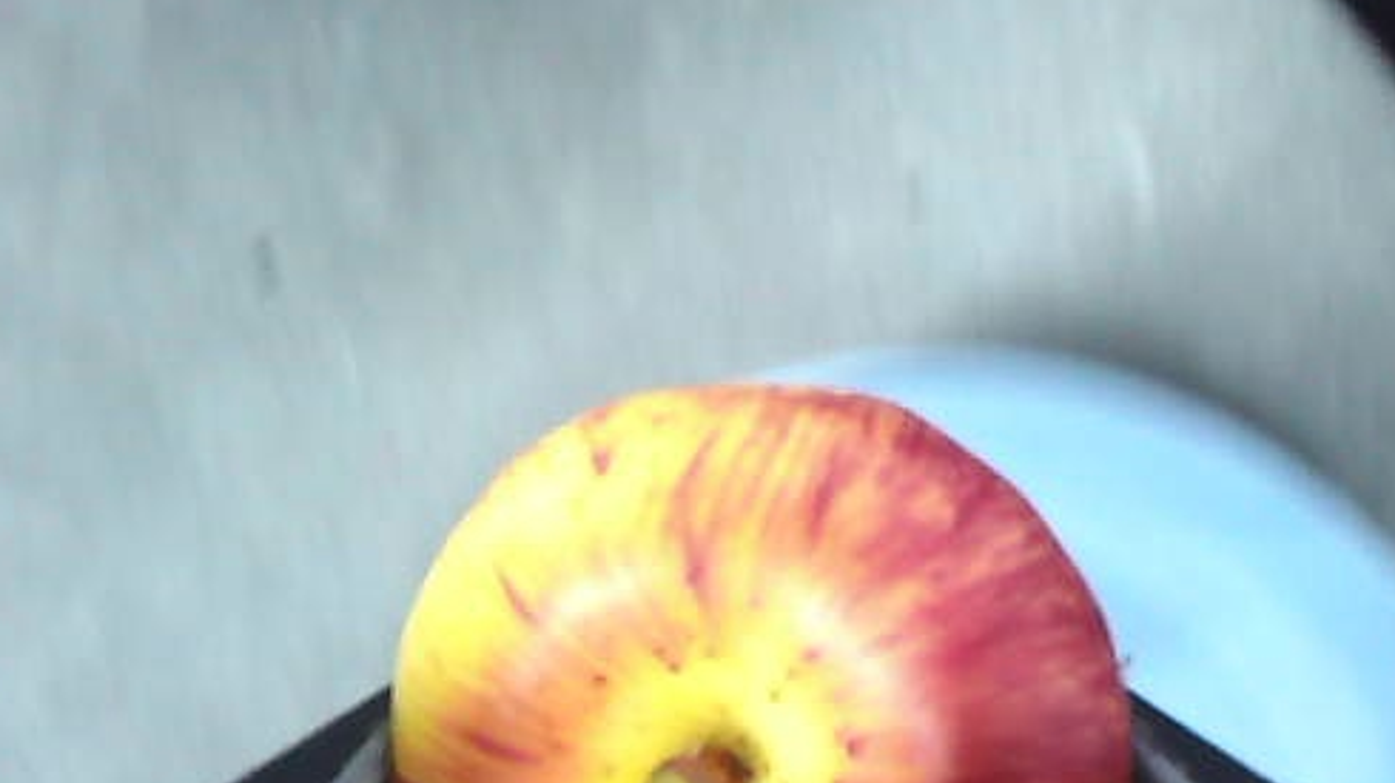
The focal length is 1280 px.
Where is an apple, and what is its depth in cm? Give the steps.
Location: (758, 724)
Opposite edges: (393, 779), (1130, 745)
Apparent span = √((1130 - 393)² + (779 - 745)²) = 738 px
Real span ≈ 6.4 cm
Distance from the camera = focal length · real span / apparent span = 1280 · 6.4 / 738 = 11.1 cm
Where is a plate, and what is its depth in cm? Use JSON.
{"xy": [1271, 619], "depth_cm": 24.0}
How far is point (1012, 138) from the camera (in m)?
0.248
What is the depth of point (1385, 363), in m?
0.249
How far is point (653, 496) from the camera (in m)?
0.108
